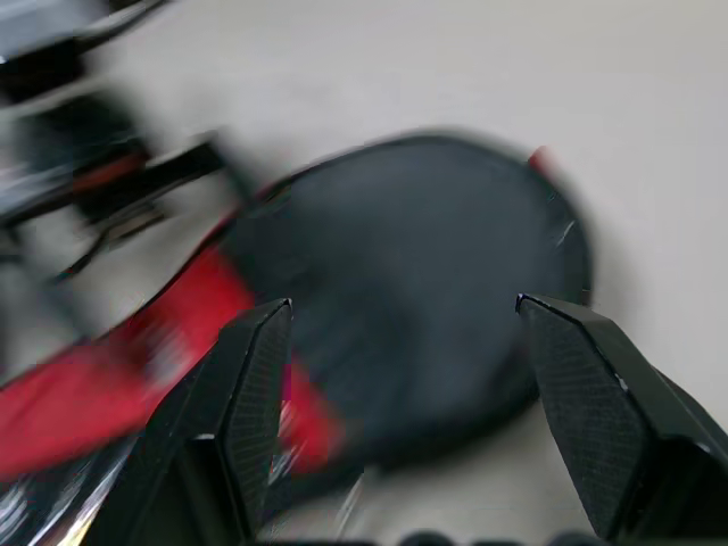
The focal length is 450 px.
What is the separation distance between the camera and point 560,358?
0.278ft

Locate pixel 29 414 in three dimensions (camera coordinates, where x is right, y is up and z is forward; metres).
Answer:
(-0.144, -0.062, 0.194)

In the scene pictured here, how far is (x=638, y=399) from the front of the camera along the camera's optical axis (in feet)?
0.208

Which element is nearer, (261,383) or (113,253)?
(261,383)

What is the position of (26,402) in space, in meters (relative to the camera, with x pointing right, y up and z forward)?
(-0.147, -0.058, 0.197)

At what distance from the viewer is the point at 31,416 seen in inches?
7.60

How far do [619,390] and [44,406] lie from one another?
0.222 meters

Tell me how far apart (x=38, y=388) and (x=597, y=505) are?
22.4 centimetres

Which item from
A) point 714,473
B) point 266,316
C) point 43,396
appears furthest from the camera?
point 43,396

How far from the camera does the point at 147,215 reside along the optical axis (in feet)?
0.790

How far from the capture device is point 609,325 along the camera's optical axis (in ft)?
0.257

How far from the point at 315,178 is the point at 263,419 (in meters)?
0.192

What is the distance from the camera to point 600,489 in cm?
7.0

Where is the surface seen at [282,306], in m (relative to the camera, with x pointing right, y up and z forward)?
(-0.016, -0.007, 0.094)

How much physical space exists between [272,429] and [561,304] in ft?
0.205

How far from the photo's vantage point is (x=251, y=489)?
0.069 metres

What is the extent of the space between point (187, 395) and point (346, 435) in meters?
0.109

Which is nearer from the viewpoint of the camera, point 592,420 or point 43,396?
point 592,420

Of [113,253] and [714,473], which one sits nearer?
[714,473]

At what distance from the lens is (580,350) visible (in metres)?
0.076

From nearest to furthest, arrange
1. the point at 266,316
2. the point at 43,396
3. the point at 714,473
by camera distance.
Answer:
the point at 714,473, the point at 266,316, the point at 43,396

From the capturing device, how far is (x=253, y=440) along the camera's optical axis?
0.071m
